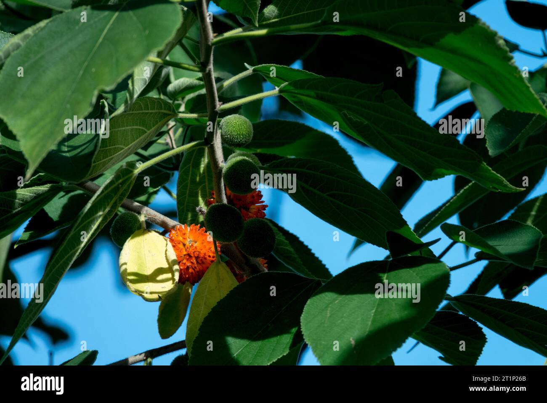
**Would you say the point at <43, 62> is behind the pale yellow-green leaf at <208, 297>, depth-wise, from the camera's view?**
nope

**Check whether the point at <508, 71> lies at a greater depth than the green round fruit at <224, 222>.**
nope

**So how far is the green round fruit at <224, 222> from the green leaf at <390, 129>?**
9.2 cm

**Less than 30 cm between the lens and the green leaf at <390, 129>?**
nope

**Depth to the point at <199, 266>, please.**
45.9 cm

